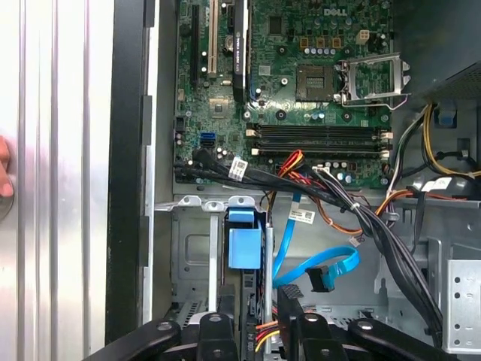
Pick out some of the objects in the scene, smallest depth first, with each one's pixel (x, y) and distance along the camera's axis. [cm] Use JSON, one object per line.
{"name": "silver metal bracket", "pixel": [461, 327], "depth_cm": 19.1}
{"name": "blue plastic latch", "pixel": [235, 214], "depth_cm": 19.3}
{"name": "blue plastic latch", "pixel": [245, 244], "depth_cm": 19.8}
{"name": "silver metal bracket", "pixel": [215, 206], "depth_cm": 20.0}
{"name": "silver metal bracket", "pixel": [214, 219], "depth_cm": 20.0}
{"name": "silver metal bracket", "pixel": [269, 249], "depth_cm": 20.6}
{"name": "black cable bundle", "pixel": [403, 268], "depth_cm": 23.2}
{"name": "silver metal bracket", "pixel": [347, 68], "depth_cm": 33.5}
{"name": "green motherboard", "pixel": [294, 49], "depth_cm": 34.1}

